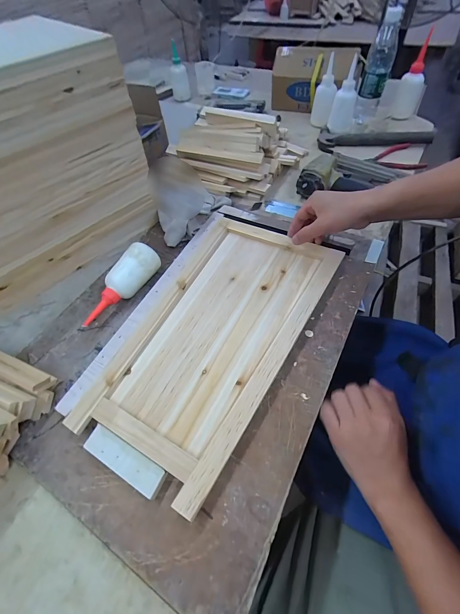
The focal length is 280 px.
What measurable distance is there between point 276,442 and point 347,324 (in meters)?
0.21

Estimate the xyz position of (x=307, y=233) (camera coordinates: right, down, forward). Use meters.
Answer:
(0.126, -0.119, 0.449)

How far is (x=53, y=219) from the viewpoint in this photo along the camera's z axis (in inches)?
18.59

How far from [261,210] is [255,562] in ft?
1.92

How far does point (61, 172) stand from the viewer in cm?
44.7

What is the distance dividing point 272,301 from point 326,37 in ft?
5.40

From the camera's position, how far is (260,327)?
43.4 cm

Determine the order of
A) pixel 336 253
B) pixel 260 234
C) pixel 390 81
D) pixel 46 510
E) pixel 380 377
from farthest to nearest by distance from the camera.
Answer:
pixel 390 81 → pixel 260 234 → pixel 336 253 → pixel 380 377 → pixel 46 510

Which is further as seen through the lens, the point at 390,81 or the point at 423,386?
the point at 390,81

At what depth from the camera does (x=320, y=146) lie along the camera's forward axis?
2.380 ft

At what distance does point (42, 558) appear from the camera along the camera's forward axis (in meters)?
0.30

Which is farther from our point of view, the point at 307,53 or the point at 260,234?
the point at 307,53

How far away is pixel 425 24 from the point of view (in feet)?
3.63

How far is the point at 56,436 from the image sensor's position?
14.53 inches

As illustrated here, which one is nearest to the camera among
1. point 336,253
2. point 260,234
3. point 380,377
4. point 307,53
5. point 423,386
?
point 423,386

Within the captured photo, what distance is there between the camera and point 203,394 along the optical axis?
37.8 cm

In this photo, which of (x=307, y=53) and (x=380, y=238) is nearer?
(x=380, y=238)

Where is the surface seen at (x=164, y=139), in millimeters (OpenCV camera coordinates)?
(-174, -448, 741)

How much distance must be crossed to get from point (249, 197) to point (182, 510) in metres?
0.59

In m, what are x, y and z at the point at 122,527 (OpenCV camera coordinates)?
(-0.120, 0.246, 0.309)

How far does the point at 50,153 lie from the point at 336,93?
70.3 centimetres

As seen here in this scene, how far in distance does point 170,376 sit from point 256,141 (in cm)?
52.7

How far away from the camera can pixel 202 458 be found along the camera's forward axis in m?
0.33
